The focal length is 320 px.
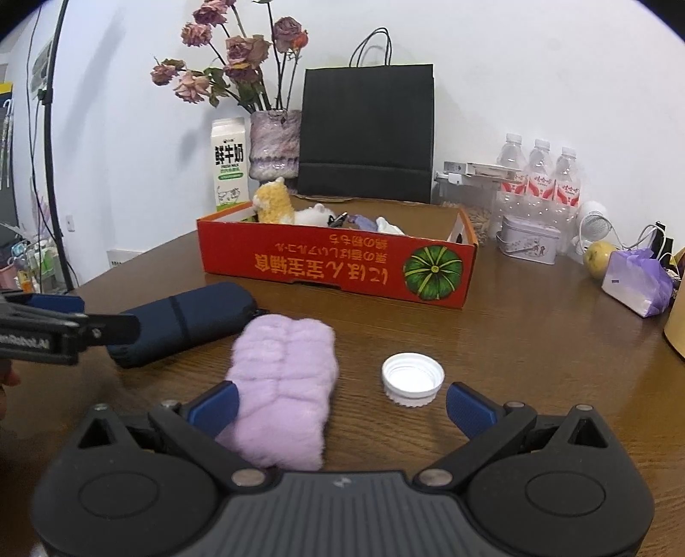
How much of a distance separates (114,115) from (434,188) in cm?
112.9

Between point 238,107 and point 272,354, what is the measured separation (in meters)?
0.755

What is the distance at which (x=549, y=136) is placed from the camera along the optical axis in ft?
1.562

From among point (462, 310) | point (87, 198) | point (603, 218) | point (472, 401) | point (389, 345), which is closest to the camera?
point (472, 401)

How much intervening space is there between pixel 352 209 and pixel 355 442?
1.395ft

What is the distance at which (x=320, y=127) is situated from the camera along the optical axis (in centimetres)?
52.8

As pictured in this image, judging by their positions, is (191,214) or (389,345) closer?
(389,345)

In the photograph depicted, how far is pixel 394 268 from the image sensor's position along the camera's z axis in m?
0.314

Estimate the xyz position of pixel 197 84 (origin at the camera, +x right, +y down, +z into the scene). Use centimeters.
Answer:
(-27.4, -42.1, 44.0)

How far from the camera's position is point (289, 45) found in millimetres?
408

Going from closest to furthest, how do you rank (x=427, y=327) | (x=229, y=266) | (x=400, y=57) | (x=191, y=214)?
(x=427, y=327) → (x=229, y=266) → (x=400, y=57) → (x=191, y=214)

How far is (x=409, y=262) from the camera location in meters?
0.305

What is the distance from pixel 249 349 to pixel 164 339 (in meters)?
0.107

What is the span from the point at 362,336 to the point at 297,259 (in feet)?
0.404

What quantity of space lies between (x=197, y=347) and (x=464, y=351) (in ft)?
0.736

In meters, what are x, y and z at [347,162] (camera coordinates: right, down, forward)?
(0.007, -0.269, 0.543)

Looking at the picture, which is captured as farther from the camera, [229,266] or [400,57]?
[400,57]

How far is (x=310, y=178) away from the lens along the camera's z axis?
0.577 m

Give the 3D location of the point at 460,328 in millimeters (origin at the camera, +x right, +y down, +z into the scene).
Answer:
(108, 18, 283)

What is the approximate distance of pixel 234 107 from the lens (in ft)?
2.153

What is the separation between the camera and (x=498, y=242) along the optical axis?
1.725 feet

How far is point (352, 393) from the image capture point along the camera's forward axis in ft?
0.681

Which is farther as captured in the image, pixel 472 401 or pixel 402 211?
pixel 402 211
